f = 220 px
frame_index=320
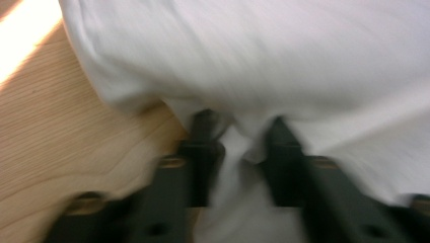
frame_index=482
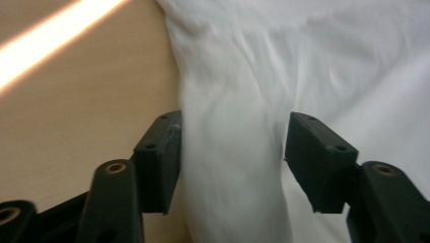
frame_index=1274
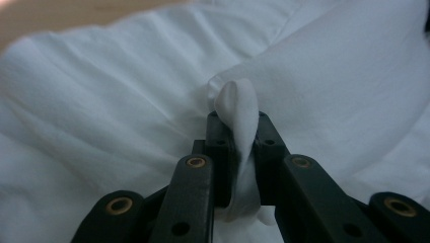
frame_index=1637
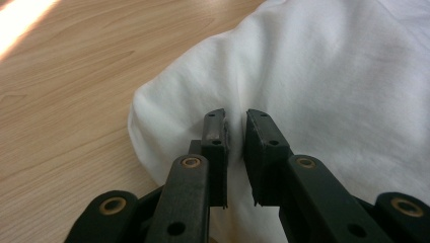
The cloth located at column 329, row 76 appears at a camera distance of 0.113 metres.
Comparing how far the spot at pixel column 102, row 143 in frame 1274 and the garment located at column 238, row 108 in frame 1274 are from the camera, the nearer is the garment located at column 238, row 108 in frame 1274.
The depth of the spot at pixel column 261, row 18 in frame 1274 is 0.185 metres.
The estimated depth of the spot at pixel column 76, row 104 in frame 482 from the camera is 0.174 metres.
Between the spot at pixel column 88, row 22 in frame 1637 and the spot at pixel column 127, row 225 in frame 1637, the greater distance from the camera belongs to the spot at pixel column 88, row 22 in frame 1637.
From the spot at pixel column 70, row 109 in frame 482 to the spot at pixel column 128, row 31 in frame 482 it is 0.108 metres.
